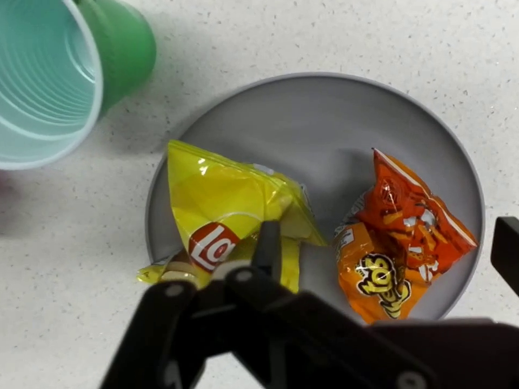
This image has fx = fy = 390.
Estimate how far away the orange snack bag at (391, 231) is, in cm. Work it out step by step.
Physical size ≈ 9.1 cm
Edges: (339, 285), (431, 192)
Size in pixels = sqrt((431 - 339)^2 + (285 - 192)^2) = 131 px
Distance = focal length * physical size / size in pixels = 390 * 9.1 / 131 = 27.1 cm
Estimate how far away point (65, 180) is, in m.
0.31
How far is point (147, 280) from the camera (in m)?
0.30
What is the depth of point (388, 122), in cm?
28.8
